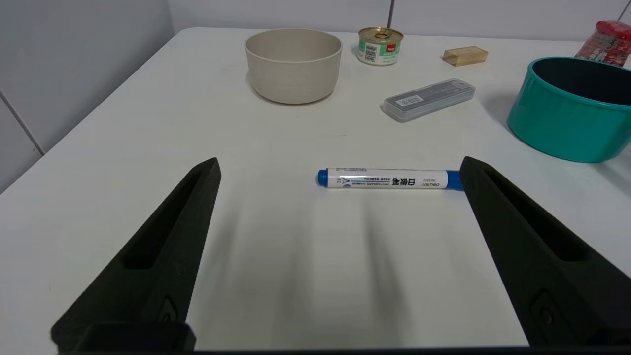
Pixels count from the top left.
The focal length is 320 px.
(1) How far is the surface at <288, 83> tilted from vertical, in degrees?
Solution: 12°
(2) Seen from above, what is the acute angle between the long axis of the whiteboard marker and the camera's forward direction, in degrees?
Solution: 88°
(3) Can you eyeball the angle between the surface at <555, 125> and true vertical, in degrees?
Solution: 6°
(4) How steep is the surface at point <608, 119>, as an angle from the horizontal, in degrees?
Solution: 84°
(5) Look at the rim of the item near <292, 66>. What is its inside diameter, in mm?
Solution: 104 mm
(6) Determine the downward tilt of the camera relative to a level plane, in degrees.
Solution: 41°
